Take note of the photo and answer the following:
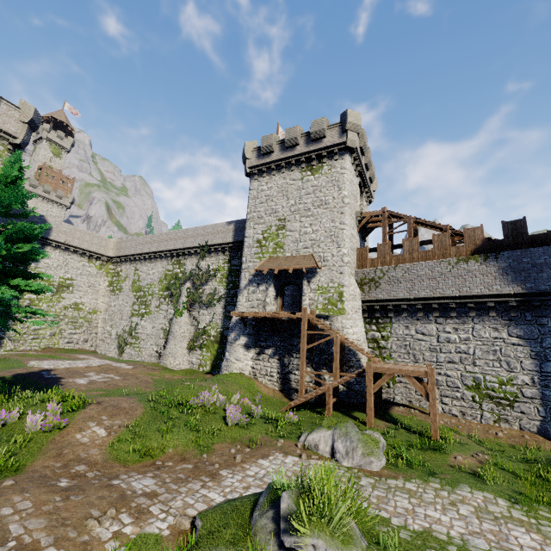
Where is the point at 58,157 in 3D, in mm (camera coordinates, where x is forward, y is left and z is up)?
(68188, 53804, 29086)

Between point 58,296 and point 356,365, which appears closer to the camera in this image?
point 356,365

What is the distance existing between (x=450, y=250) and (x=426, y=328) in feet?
18.6

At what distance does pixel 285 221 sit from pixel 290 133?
8.32 metres

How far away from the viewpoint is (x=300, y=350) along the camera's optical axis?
1906 cm

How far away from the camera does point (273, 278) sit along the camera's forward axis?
23.7m

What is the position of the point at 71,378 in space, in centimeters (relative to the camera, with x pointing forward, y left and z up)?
(2133, 1583, -796)

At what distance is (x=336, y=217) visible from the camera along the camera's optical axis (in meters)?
22.3

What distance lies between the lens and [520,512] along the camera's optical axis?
313 inches

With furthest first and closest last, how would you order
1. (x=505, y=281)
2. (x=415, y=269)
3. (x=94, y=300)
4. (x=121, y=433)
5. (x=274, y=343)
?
(x=94, y=300) > (x=274, y=343) > (x=415, y=269) > (x=505, y=281) > (x=121, y=433)

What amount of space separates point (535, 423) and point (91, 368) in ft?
107

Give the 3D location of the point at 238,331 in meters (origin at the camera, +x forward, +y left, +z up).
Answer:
(23.52, 3.20, -4.74)

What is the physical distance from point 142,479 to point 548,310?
67.7 feet

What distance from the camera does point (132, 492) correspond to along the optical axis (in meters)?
7.45

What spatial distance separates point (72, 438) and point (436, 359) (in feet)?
64.7

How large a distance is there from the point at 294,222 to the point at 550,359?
18.4 meters

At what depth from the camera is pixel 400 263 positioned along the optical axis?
21.2m

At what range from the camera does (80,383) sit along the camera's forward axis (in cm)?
2012

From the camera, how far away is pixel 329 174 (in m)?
23.5

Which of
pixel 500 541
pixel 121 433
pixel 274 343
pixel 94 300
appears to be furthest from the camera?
pixel 94 300

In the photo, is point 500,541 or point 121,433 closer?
point 500,541

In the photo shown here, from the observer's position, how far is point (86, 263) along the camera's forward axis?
3725 cm

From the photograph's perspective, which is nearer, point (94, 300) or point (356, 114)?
point (356, 114)
